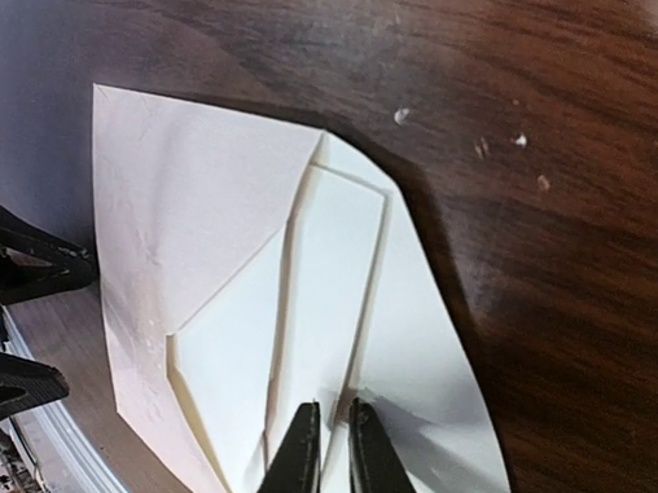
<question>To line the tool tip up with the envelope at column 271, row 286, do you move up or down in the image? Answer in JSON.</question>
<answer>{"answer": "up"}</answer>
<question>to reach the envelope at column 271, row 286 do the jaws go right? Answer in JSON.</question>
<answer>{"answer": false}</answer>
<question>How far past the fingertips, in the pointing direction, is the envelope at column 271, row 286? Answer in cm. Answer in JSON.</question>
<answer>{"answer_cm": 2.1}</answer>
